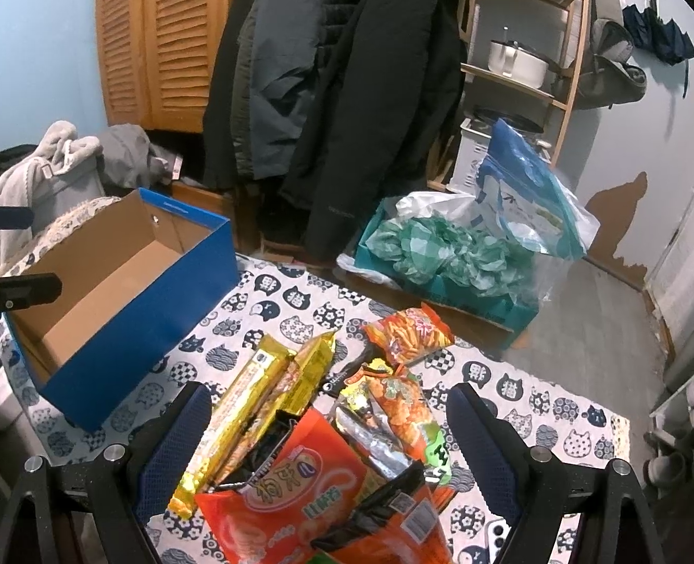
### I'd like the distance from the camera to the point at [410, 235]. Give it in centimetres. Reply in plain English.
Around 49.8 cm.

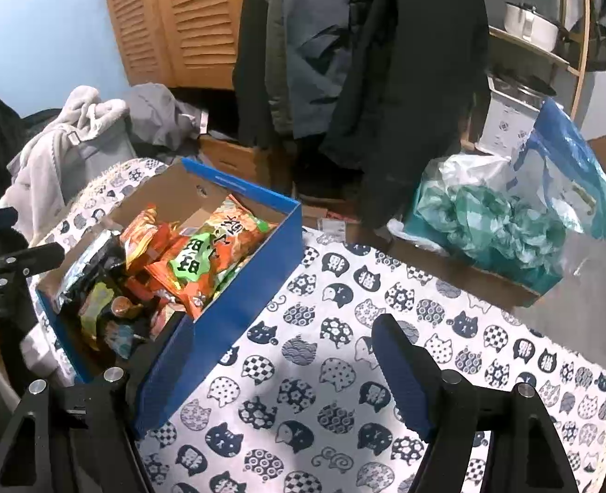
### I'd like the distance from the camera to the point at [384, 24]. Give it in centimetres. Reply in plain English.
Around 40.3 cm.

